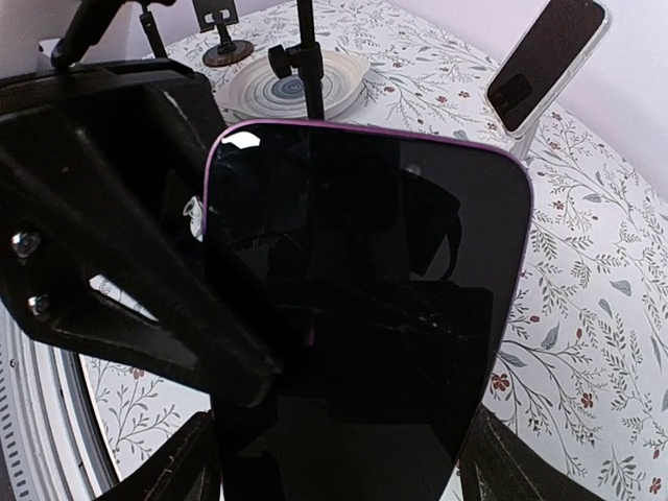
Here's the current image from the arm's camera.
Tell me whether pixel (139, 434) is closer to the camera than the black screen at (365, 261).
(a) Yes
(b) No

(b) No

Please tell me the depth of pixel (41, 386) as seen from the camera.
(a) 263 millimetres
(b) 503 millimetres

(a) 263 millimetres

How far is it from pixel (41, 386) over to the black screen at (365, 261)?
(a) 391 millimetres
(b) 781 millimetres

(a) 391 millimetres

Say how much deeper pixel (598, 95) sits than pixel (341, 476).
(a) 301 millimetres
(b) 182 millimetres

(a) 301 millimetres

